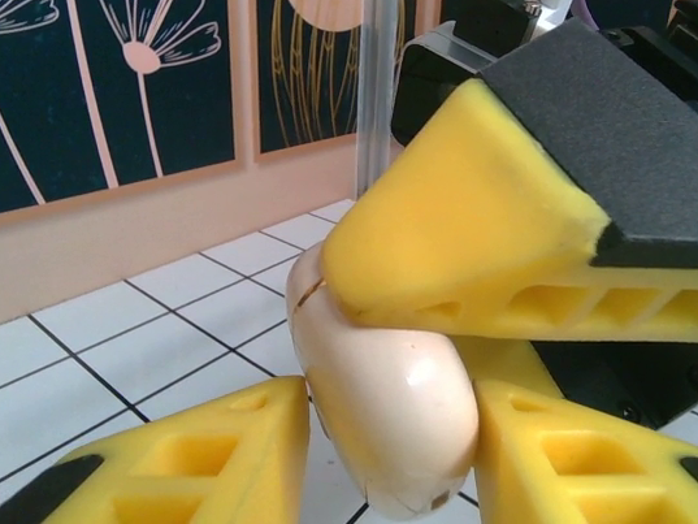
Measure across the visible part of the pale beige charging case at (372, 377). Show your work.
Actual span ≈ 2.4 cm
Edges: (316, 406), (448, 340)
Span in the image = √((448 − 316)² + (406 − 340)²) = 148 px
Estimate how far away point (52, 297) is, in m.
0.535
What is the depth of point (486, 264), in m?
0.067
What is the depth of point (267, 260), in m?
0.658
